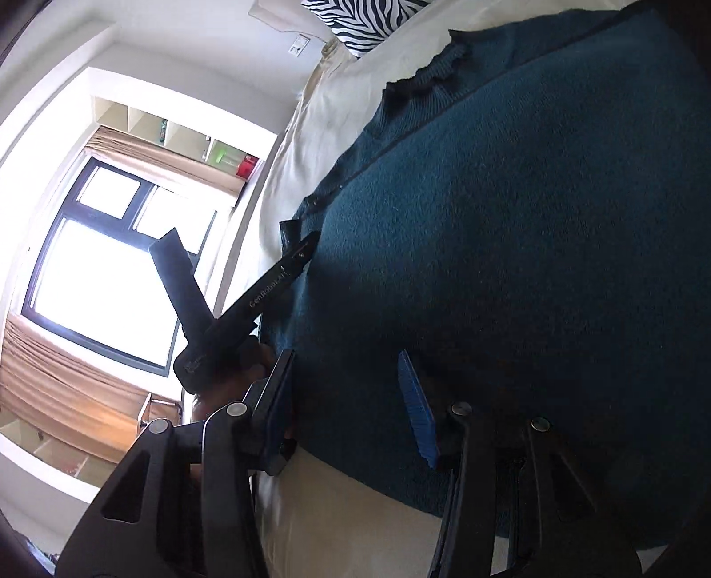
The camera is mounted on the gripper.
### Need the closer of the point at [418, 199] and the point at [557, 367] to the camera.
That's the point at [557, 367].

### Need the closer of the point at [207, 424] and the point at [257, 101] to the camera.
That's the point at [207, 424].

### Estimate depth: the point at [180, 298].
I'd estimate 19.1 cm.

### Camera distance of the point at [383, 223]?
17.5 cm from the camera.

